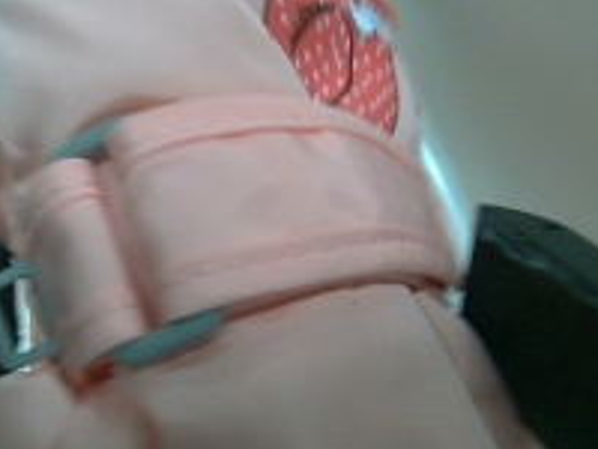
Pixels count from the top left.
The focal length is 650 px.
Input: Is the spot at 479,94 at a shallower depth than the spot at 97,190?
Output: no
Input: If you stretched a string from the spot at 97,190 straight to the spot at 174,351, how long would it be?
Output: 1.9 centimeters
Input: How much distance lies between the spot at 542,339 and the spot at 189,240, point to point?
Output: 4.5 centimeters
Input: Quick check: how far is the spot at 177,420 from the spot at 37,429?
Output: 1.5 centimeters
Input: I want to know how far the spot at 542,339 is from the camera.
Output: 8.2 centimeters
